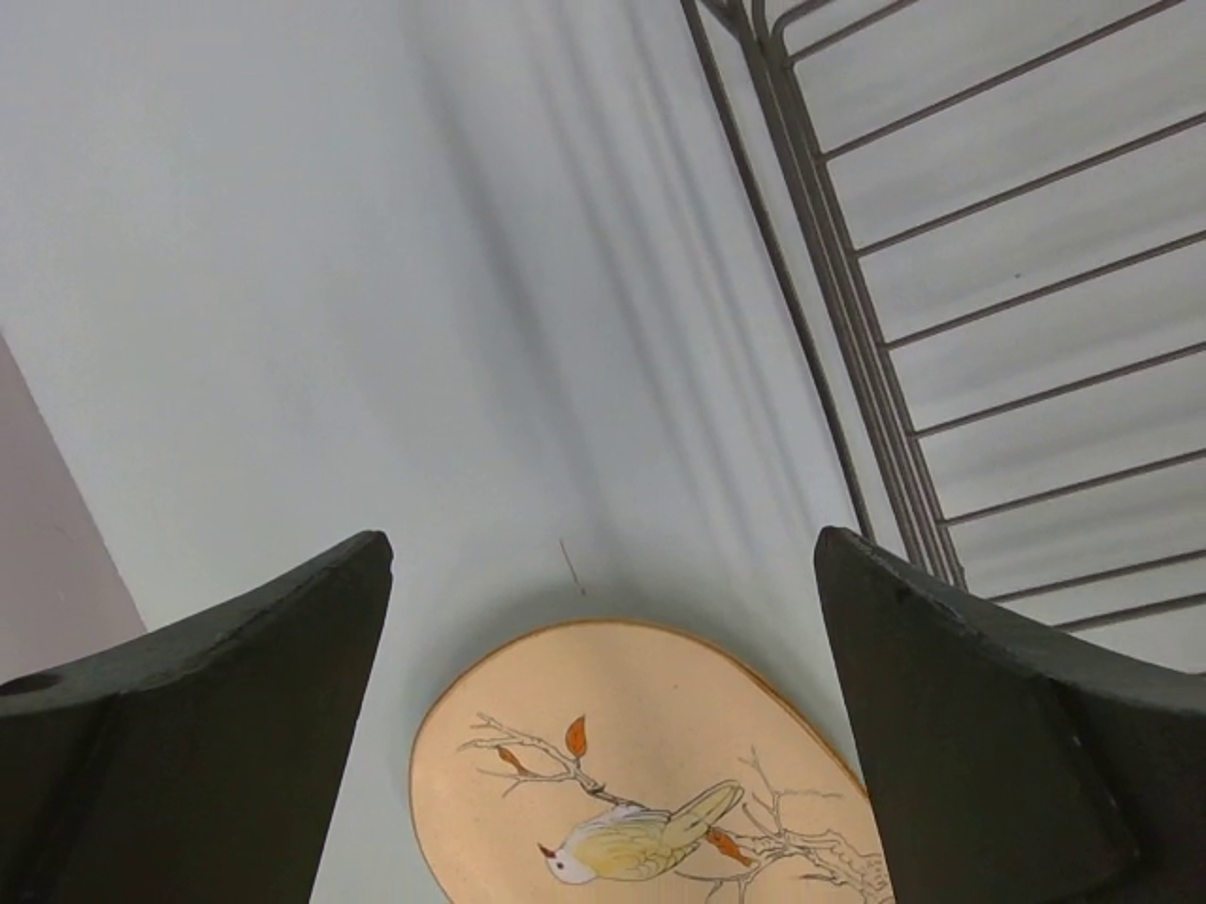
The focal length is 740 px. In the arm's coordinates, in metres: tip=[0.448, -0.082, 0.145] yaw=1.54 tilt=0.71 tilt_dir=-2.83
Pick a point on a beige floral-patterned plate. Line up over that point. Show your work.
Beige floral-patterned plate: pixel (609, 761)
Going straight down, the gripper lands at: (704, 428)
Gap right in the image ≈ -0.039 m
Gap up in the image ≈ -0.146 m
Image right, in the arm's axes = (cos(yaw), sin(yaw)) = (cos(1.54), sin(1.54)) = (0.031, 1.000)
Image up, in the arm's axes = (-sin(yaw), cos(yaw)) = (-1.000, 0.031)
Move = gap right × image right + gap up × image up = -0.039 × (0.031, 1.000) + (-0.146) × (-1.000, 0.031) = (0.145, -0.044) m
New position = tip + move = (0.448, -0.082) + (0.145, -0.044) = (0.593, -0.126) m
Distance to move = √(0.145² + (-0.044)²) = 0.152 m
Already lined up (within 0.02 m)? 0.152 ≥ 0.02, so no
